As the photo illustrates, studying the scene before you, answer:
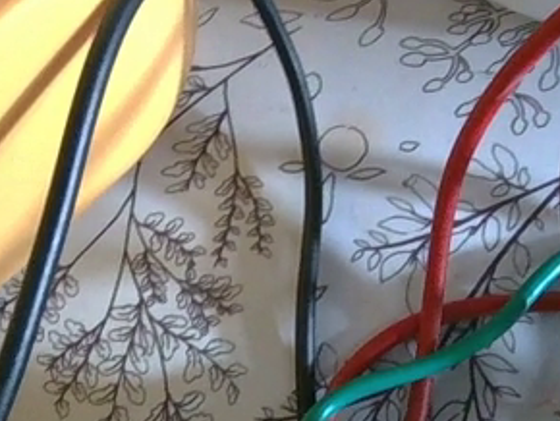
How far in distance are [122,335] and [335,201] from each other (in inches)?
1.70

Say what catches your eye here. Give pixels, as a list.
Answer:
- black cable (84, 134)
- green cable (532, 298)

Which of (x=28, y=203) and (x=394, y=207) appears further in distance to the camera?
(x=394, y=207)

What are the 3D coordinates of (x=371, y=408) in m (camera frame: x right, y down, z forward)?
(0.014, 0.031, 0.119)

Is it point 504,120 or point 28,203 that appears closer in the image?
point 28,203

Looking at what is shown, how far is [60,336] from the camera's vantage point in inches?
5.03

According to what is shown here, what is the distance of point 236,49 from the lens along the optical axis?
5.72 inches

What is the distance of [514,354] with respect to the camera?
12.0cm

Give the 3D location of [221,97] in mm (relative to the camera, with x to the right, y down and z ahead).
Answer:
(-11, -21, 142)

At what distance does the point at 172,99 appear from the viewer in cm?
13.1

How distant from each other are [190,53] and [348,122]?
3.1 cm

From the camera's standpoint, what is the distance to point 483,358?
120mm

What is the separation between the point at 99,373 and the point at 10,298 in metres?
0.02

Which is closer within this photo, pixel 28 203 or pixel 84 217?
pixel 28 203

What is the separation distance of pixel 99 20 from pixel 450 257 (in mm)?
69

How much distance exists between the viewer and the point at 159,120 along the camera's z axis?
0.13m

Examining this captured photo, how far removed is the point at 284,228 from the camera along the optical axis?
13.1 centimetres

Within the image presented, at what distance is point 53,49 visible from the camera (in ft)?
0.28
